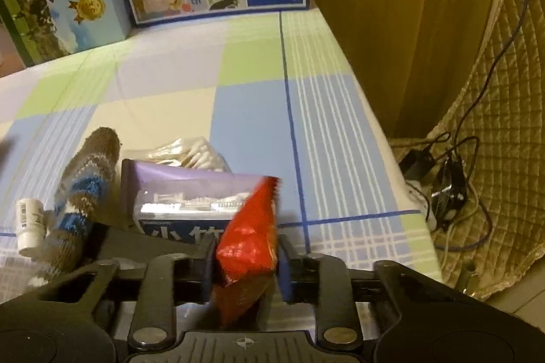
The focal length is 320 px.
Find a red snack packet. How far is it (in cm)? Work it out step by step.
Position in the image: (246, 256)
Endpoints: (216, 249), (275, 252)
Size in the image = √((275 − 216)² + (252 − 249)²) = 59 px
Actual size ≈ 2.2 cm
Depth = focal length × actual size ÷ size in the image = 320 × 2.2 ÷ 59 = 11.9 cm
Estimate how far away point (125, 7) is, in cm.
44.3
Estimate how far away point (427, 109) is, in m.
0.762
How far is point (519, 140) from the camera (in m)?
0.452
